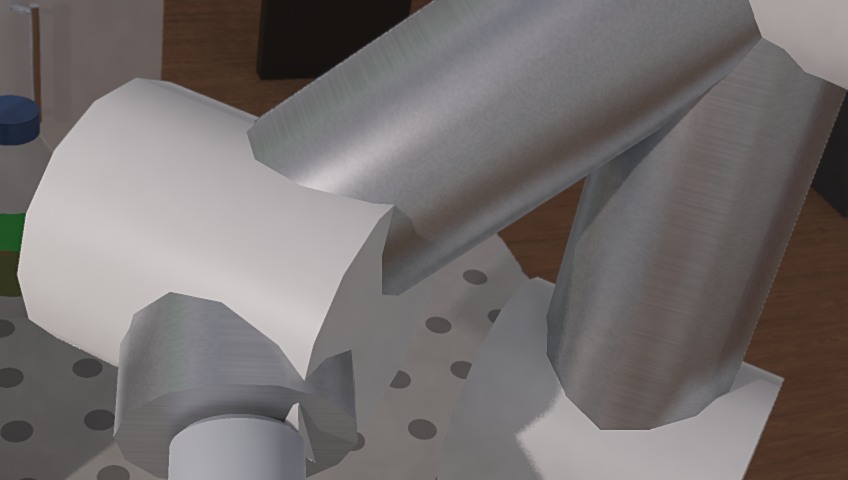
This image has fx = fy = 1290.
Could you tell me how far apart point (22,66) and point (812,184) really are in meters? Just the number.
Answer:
1.67
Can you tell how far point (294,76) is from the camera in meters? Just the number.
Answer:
2.68
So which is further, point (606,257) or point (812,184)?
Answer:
point (812,184)
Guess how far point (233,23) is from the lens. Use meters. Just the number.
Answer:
2.86
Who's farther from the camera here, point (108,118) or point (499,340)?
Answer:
point (499,340)
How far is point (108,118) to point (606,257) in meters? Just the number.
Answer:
0.19
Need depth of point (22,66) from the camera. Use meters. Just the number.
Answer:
1.57
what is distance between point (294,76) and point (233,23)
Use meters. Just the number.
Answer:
0.27
